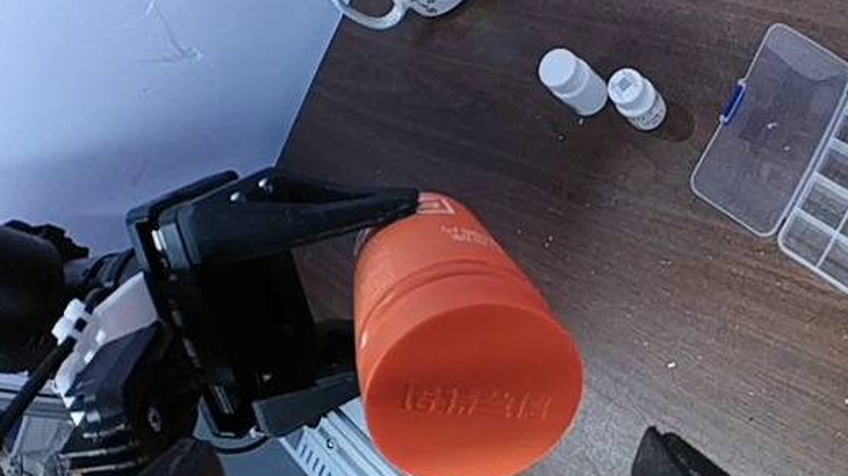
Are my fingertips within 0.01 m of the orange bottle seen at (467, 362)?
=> No
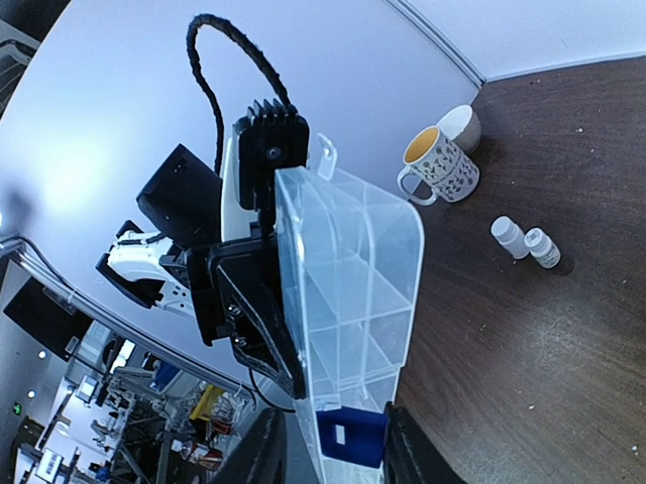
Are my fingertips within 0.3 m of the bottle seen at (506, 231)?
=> No
